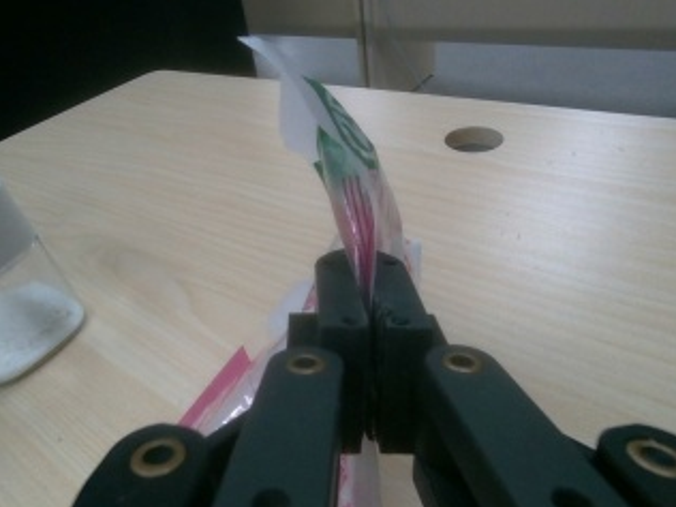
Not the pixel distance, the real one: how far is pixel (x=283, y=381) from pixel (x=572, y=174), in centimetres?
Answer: 35.7
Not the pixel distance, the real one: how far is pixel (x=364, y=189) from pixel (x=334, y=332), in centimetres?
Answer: 4.7
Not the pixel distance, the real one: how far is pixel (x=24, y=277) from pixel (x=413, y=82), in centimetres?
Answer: 206.9
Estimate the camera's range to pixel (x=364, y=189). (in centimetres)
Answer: 11.5
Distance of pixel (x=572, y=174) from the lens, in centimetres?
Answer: 36.1
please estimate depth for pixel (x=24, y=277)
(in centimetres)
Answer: 24.7
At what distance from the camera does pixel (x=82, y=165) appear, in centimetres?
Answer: 47.9
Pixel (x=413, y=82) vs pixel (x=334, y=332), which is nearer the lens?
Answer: pixel (x=334, y=332)
